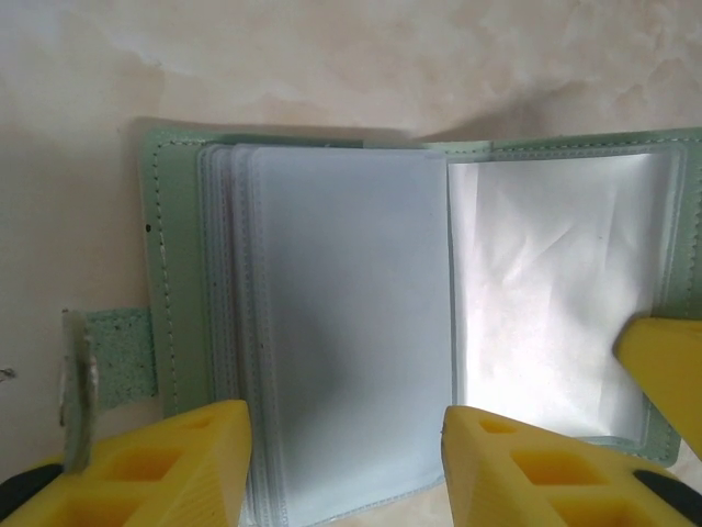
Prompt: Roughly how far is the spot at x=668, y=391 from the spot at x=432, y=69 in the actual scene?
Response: around 0.116 m

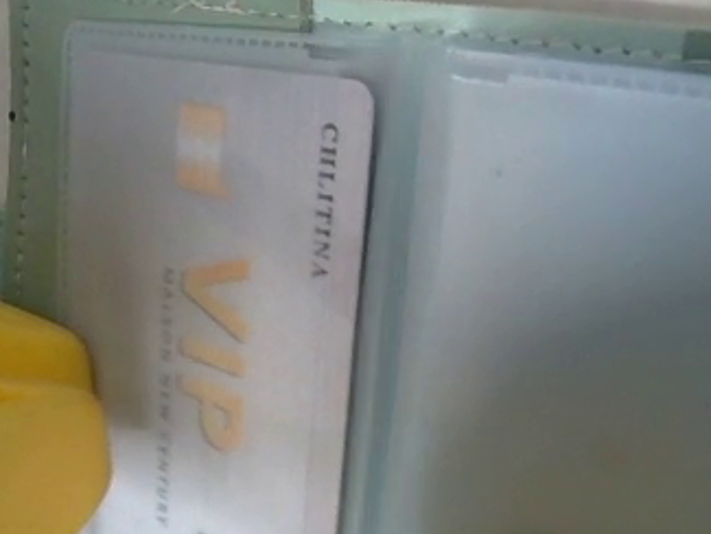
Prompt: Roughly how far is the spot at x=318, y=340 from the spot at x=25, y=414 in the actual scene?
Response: around 0.035 m

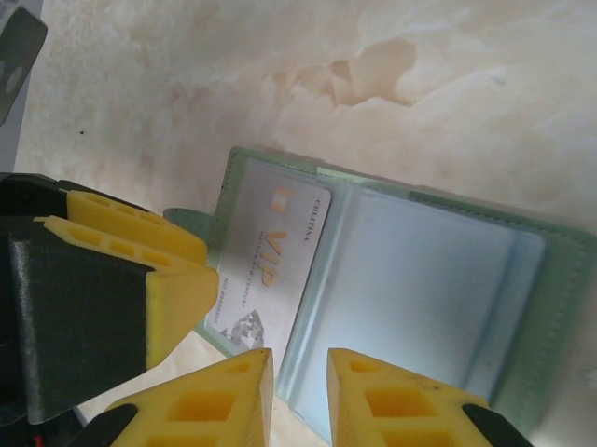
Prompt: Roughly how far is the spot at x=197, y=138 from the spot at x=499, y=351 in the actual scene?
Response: around 0.192 m

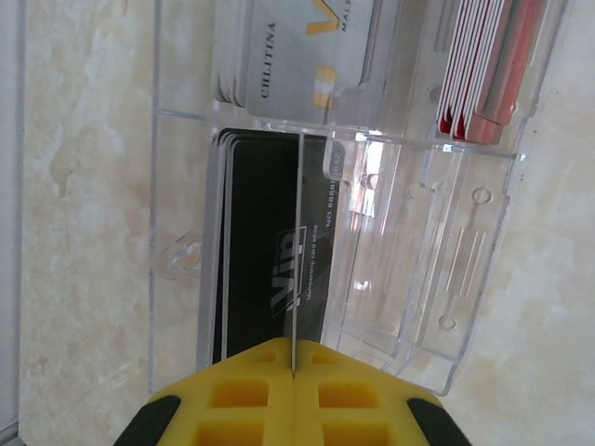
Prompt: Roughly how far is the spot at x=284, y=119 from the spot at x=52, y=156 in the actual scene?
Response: around 0.281 m

